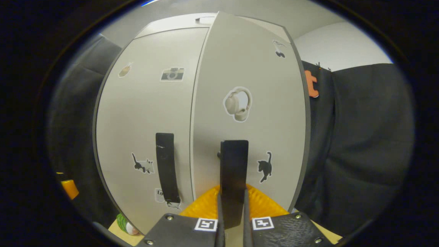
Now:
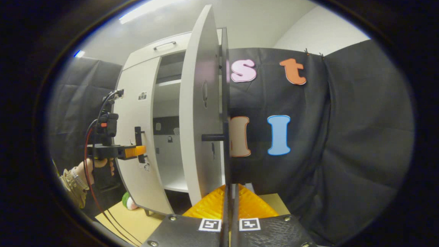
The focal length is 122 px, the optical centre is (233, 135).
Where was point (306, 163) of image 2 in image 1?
[312, 171]
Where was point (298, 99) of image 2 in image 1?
[311, 110]
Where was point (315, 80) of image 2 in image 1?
[325, 94]
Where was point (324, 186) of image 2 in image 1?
[324, 191]
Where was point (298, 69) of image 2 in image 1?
[313, 82]
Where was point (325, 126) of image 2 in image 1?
[330, 137]
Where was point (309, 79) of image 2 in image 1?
[320, 93]
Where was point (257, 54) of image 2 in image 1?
hidden
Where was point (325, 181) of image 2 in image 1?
[326, 187]
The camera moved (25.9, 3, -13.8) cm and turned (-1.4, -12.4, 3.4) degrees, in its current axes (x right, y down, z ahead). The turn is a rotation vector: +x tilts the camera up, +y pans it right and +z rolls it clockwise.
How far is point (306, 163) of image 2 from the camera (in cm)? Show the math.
Same point in image 1: (312, 171)
Lens distortion: too large to triangulate
Depth by eye ≈ 76.9 cm
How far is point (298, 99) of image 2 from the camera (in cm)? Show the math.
Same point in image 1: (311, 110)
Lens distortion: too large to triangulate
Depth by eye ≈ 74.2 cm
